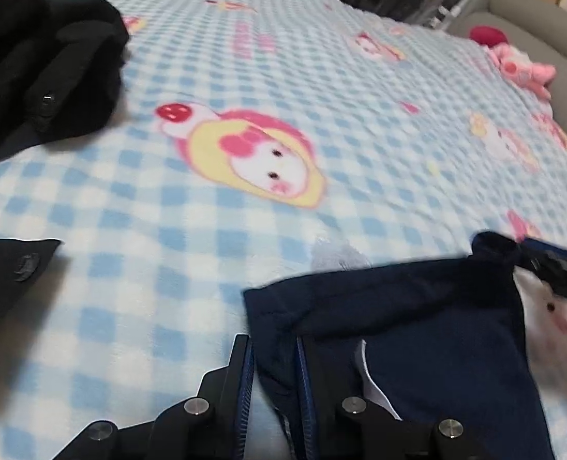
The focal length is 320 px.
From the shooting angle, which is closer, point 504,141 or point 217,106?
point 217,106

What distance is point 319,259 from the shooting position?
0.165 m

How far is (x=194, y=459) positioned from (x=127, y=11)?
62.5 cm

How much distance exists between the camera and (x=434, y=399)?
0.400 feet

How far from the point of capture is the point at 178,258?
0.465 ft

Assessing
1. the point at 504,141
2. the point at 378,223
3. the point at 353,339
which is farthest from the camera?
the point at 504,141

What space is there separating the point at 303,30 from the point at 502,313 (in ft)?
1.860

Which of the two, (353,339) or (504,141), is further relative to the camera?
(504,141)

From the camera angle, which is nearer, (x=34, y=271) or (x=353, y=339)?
(x=34, y=271)

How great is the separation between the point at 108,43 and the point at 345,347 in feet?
0.719

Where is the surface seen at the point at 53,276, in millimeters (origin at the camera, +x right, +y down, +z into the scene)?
(-100, 18, 112)

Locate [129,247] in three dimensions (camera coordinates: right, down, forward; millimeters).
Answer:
(-71, 7, 136)

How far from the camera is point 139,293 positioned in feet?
0.404

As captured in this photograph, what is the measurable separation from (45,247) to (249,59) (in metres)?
0.330

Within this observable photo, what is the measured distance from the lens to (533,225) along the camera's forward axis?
339 mm

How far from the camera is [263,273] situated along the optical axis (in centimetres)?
15.0

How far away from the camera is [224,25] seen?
0.447m

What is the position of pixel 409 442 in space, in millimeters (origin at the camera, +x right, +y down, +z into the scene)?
(32, 52, 62)

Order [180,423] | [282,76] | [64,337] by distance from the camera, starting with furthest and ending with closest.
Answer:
1. [282,76]
2. [64,337]
3. [180,423]

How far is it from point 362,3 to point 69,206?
2.074m

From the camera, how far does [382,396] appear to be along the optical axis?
0.117 metres

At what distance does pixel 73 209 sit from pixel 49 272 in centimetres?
3.9

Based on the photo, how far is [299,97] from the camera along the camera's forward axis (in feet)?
1.004
